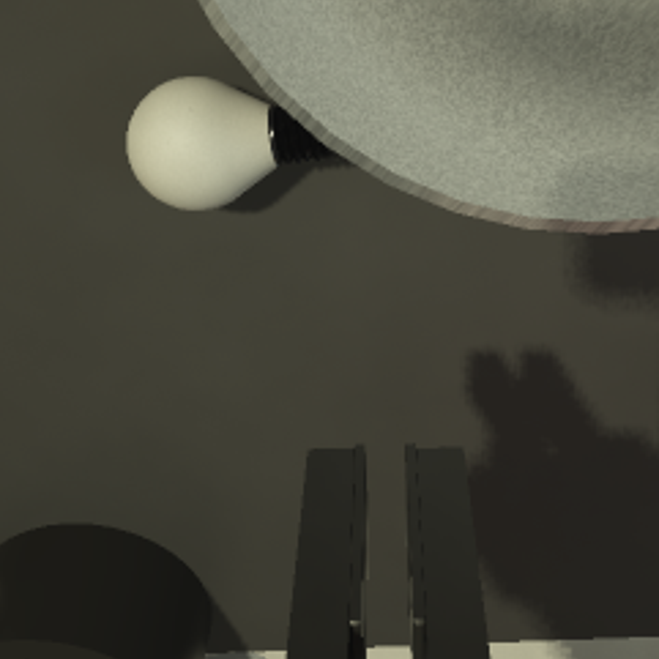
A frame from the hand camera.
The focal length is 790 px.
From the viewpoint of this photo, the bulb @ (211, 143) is 19.8 cm away.
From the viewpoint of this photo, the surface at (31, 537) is 32.6 cm away.
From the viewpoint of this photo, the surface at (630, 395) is 28.0 cm away.
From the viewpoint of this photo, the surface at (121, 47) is 21.8 cm away.
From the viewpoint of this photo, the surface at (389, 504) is 31.4 cm away.
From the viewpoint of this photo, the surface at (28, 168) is 24.2 cm away.
